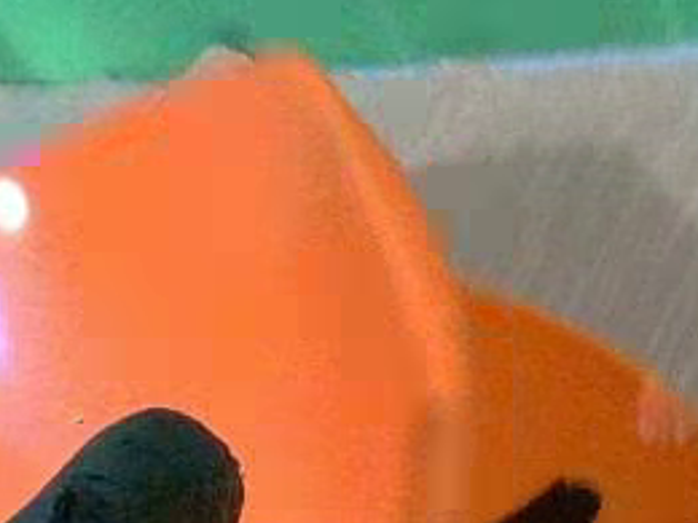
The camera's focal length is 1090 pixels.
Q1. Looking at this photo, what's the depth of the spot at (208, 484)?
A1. 0.093 metres

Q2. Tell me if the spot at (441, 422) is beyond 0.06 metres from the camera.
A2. Yes

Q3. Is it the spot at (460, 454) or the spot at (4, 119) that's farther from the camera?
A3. The spot at (4, 119)

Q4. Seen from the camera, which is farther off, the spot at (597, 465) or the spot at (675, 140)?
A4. The spot at (675, 140)

